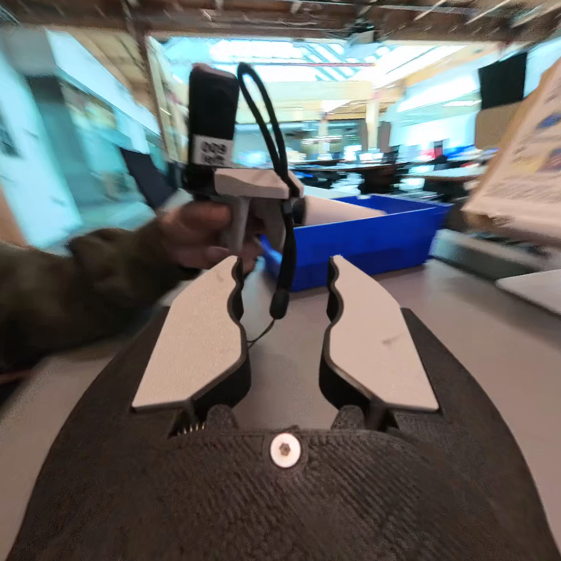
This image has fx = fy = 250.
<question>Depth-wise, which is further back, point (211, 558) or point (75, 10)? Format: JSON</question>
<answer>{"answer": "point (75, 10)"}</answer>
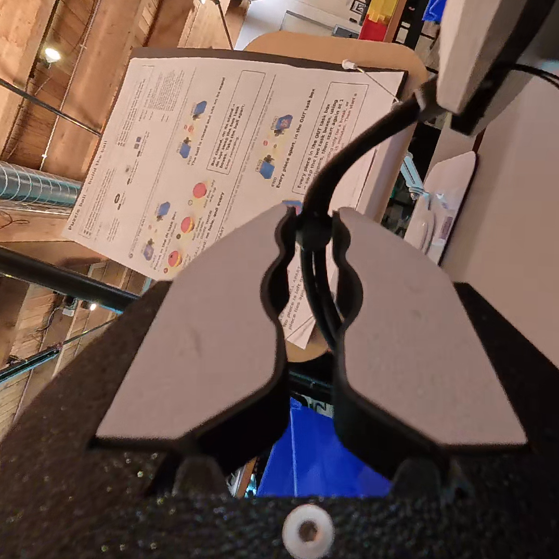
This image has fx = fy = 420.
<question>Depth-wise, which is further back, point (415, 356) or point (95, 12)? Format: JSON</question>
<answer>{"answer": "point (95, 12)"}</answer>
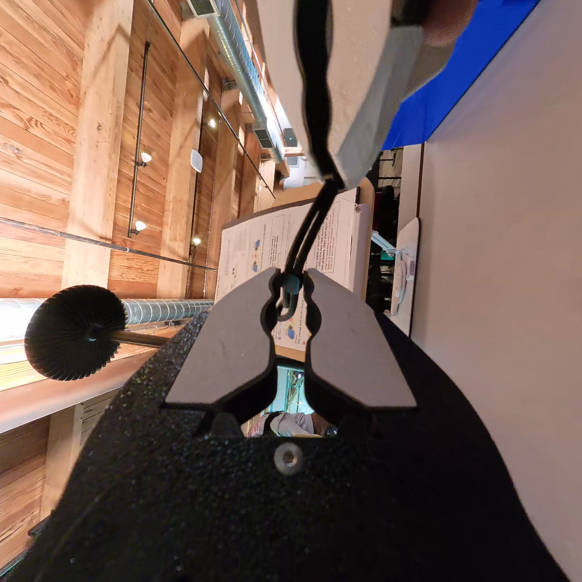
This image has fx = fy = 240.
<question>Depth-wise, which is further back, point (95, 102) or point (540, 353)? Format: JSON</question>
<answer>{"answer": "point (95, 102)"}</answer>
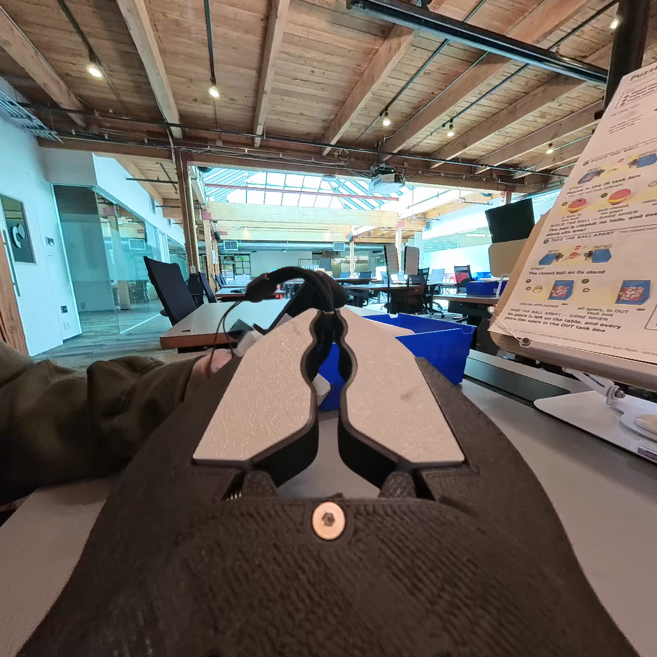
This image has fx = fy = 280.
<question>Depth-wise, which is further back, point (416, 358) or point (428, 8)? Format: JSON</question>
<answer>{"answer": "point (428, 8)"}</answer>
